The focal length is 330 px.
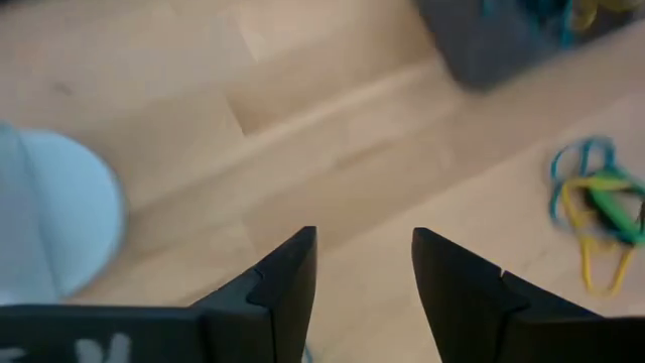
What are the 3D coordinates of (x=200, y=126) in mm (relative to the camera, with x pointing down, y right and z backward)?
(-39, -84, -219)

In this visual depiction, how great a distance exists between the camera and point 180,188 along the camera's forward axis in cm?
21.3

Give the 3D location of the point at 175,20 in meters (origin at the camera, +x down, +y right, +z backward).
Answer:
(-0.114, -0.104, -0.225)

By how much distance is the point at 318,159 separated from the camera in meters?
0.23

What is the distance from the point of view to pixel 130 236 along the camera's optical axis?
0.676 ft

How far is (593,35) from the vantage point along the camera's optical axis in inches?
10.38

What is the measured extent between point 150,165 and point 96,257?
6.3 cm

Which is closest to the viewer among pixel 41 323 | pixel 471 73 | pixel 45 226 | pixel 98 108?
pixel 41 323

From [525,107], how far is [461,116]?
5.5 centimetres

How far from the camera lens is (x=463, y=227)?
234mm

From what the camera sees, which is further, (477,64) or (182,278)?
(477,64)

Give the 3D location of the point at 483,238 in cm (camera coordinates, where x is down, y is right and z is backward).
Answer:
(3.9, 11.4, -23.5)

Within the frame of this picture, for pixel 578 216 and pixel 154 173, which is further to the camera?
pixel 578 216

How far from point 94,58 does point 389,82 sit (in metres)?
0.20

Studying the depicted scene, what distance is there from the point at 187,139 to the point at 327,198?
10.1 cm

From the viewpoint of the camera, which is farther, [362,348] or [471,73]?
[471,73]

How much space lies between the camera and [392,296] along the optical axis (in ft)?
0.73

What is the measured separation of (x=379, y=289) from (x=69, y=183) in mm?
206

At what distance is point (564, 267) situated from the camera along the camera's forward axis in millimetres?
240

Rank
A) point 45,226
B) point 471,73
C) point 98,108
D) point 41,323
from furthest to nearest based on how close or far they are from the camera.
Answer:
point 471,73 → point 98,108 → point 45,226 → point 41,323

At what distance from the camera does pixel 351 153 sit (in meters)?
0.23

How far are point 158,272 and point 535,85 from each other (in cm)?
30.6

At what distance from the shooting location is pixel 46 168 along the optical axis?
0.628ft
